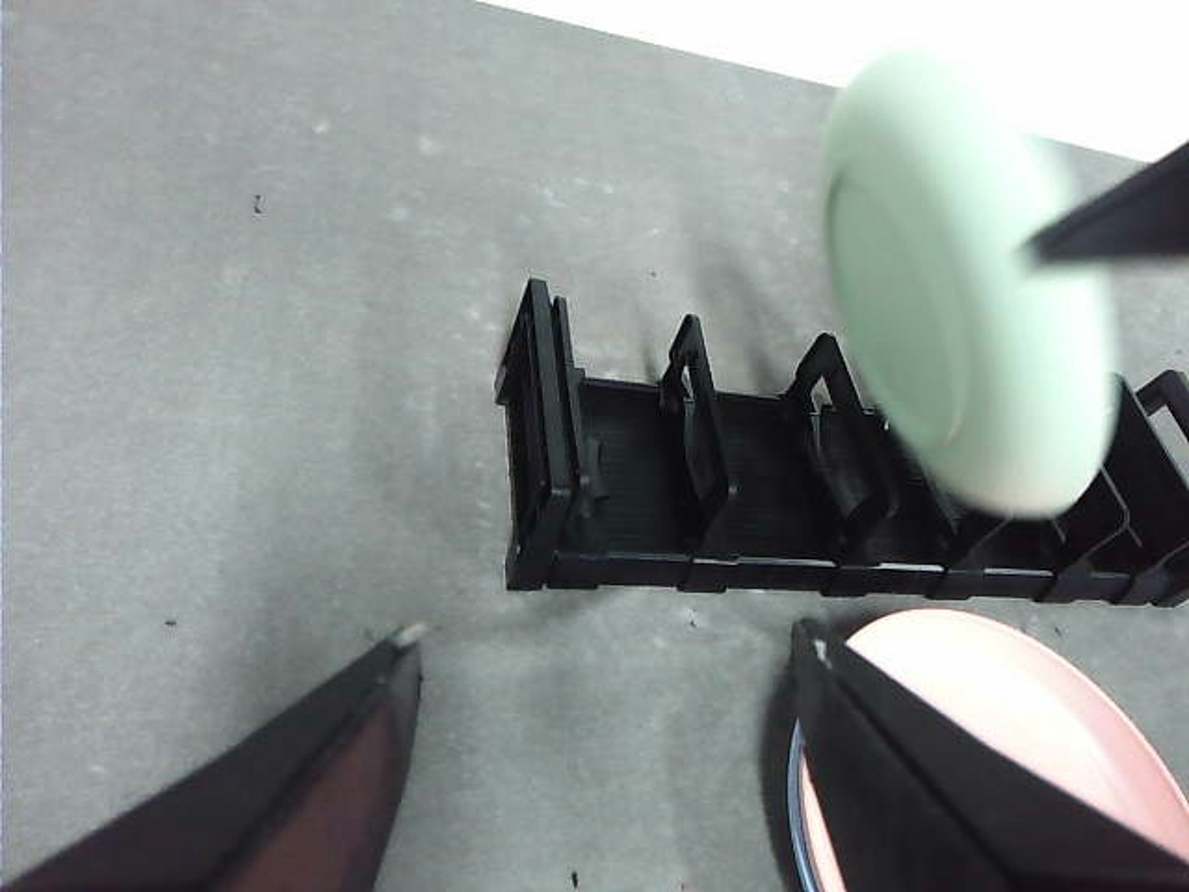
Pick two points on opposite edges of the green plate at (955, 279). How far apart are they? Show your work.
Real size ≈ 16.9 cm
Edge pixels: (892, 53), (1046, 515)
Size in pixels = √((1046 - 892)² + (515 - 53)²) = 487 px
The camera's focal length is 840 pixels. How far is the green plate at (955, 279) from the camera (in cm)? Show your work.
Distance = focal length × real size / size in pixels = 840 × 16.9 / 487 = 29.1 cm
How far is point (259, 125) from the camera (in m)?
0.508
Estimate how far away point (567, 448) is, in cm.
33.3
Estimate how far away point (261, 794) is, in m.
0.080
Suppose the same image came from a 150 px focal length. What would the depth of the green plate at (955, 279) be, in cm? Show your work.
Distance = focal length × real size / size in pixels = 150 × 16.9 / 487 = 5.2 cm
